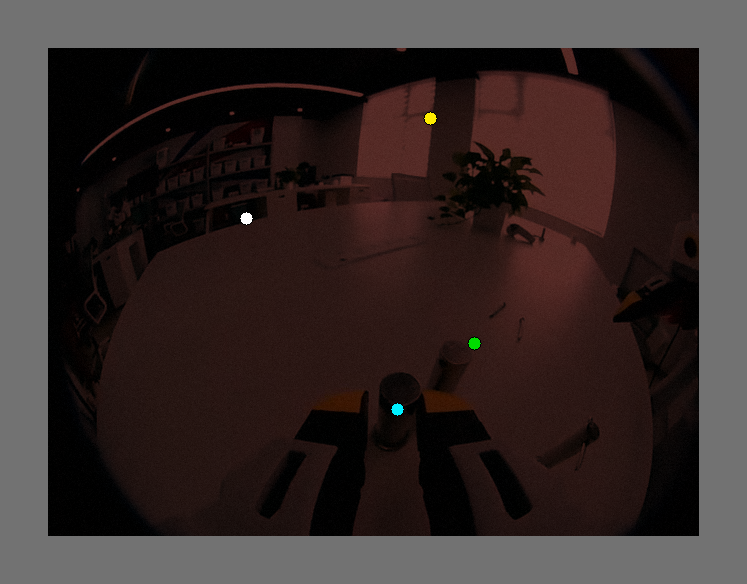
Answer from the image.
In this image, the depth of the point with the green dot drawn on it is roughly 9 in.
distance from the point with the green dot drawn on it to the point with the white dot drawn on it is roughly 185 in
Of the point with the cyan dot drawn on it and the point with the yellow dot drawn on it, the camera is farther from the point with the yellow dot drawn on it.
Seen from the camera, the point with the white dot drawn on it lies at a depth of 137 in.
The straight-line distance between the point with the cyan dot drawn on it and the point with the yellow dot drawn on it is 136 in.
